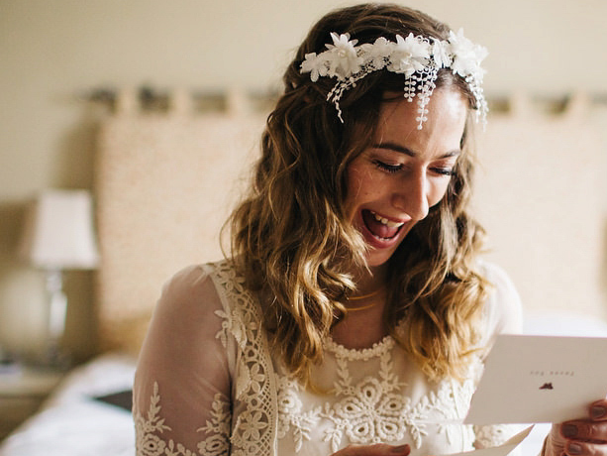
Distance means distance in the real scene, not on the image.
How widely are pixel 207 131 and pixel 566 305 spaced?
1.64 meters

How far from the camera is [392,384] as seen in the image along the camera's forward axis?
1057mm

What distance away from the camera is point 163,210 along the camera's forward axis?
3.03m

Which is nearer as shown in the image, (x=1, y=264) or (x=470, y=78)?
(x=470, y=78)

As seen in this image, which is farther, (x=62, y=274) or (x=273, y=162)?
(x=62, y=274)

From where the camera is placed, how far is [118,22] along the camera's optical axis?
306 centimetres

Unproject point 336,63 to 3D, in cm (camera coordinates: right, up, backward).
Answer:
(5, 22, -99)

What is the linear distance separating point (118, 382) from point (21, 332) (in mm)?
742

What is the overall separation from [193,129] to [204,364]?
2139 mm

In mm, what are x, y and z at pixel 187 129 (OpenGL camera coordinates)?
(-462, 399, -3016)

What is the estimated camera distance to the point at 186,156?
302 cm

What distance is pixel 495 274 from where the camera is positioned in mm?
1183

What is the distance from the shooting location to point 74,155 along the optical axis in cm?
311

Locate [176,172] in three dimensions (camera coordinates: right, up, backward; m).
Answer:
(-0.51, 0.22, -3.02)

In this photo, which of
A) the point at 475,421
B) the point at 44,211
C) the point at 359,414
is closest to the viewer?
the point at 475,421

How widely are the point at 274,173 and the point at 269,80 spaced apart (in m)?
2.05

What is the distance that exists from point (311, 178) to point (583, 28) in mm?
2375

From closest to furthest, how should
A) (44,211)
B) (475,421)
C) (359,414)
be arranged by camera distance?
1. (475,421)
2. (359,414)
3. (44,211)

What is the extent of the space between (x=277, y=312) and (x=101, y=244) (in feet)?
7.10

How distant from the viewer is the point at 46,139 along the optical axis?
3.10 metres

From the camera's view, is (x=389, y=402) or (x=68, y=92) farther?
(x=68, y=92)

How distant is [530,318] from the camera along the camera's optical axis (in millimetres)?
2793

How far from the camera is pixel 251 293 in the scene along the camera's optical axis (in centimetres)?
104
